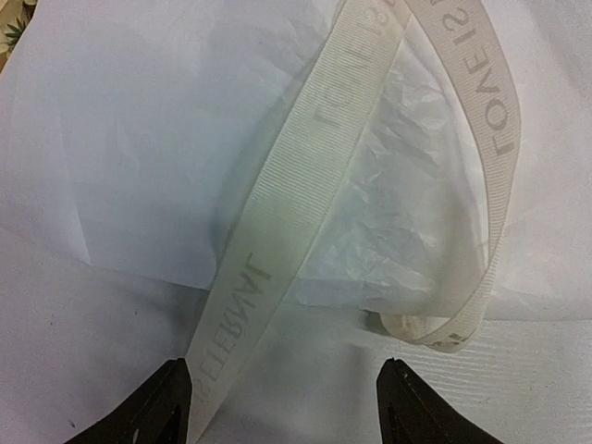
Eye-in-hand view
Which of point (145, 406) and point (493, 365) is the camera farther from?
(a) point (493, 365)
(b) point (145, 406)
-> a
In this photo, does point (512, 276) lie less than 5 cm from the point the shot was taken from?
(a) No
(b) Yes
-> a
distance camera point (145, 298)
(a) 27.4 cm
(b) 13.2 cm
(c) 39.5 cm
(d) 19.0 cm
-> b
